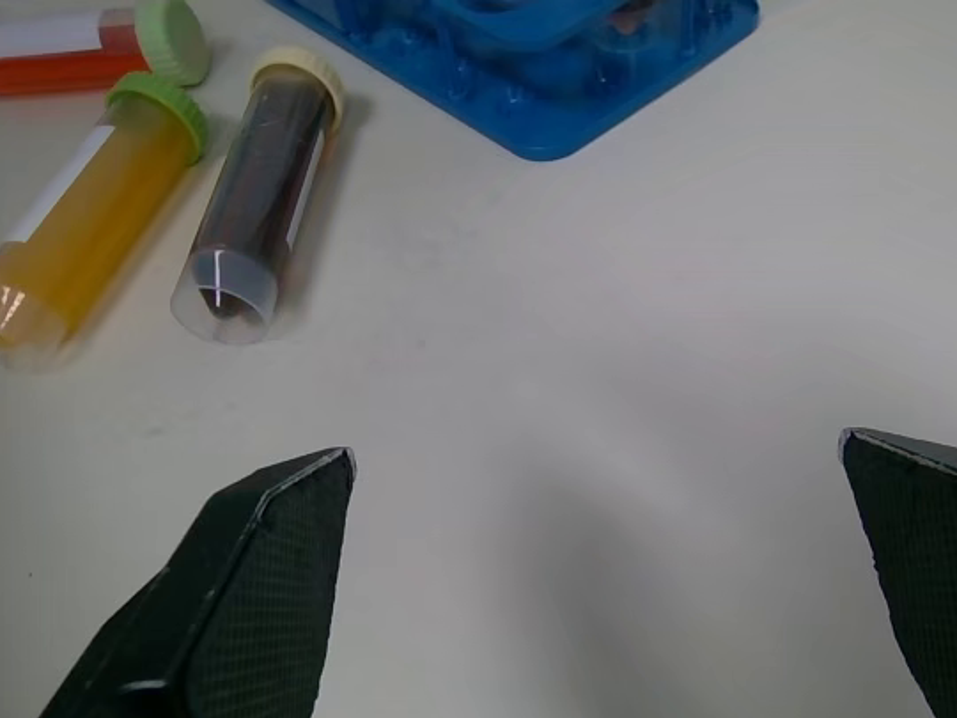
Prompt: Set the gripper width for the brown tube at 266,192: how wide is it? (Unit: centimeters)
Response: 2.9 centimeters.

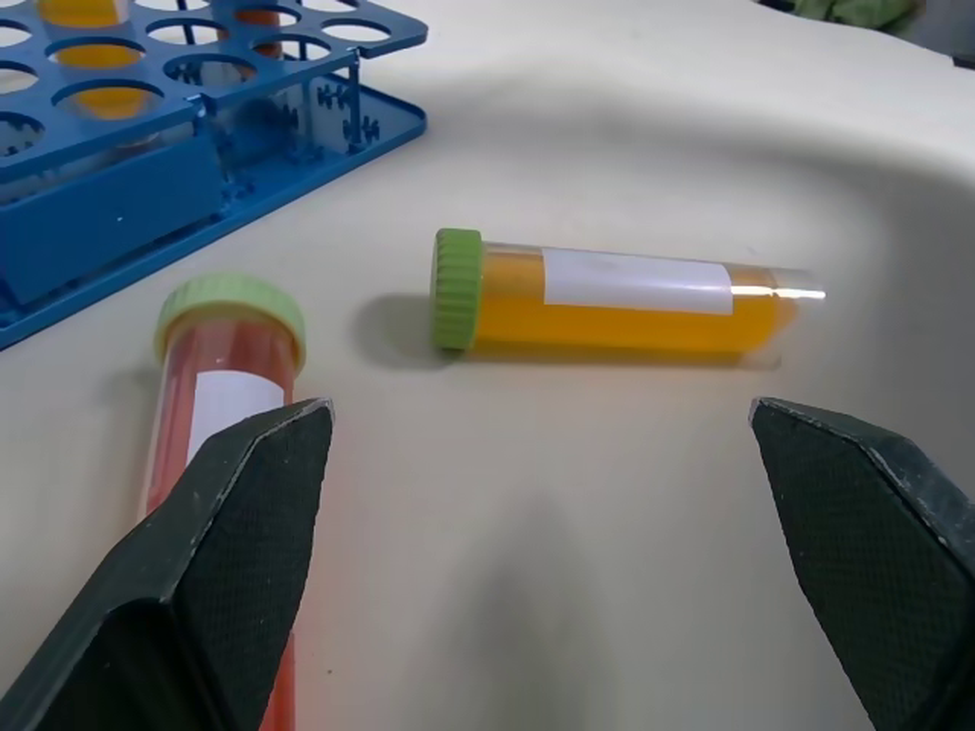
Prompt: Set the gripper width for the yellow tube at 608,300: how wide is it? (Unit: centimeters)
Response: 2.8 centimeters.

